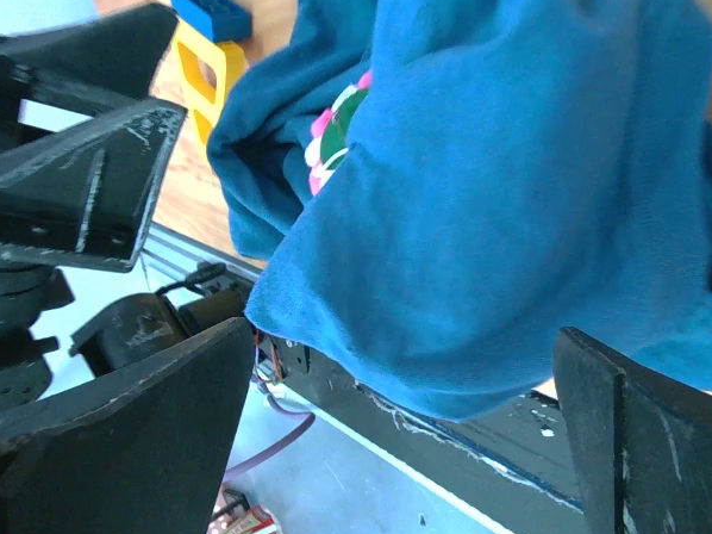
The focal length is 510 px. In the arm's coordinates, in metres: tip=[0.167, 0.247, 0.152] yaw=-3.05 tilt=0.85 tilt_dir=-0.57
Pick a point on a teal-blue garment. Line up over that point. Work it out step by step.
Teal-blue garment: at (536, 205)
Spot straight below the gripper: (453, 302)
Gap right in the image ~ 0.015 m
Gap up in the image ~ 0.030 m
Image right, in the arm's axes = (cos(yaw), sin(yaw)) = (cos(-3.05), sin(-3.05)) = (-0.996, -0.091)
Image up, in the arm's axes = (-sin(yaw), cos(yaw)) = (0.091, -0.996)
Move = gap right * image right + gap up * image up = 0.015 * (-0.996, -0.091) + 0.030 * (0.091, -0.996) = (-0.012, -0.031) m
Goal = tip + move = (0.167, 0.247) + (-0.012, -0.031) = (0.155, 0.216) m
Distance to move = sqrt((-0.012)**2 + (-0.031)**2) = 0.033 m
Lined up already (within 0.02 m)? 0.033 >= 0.02, so no
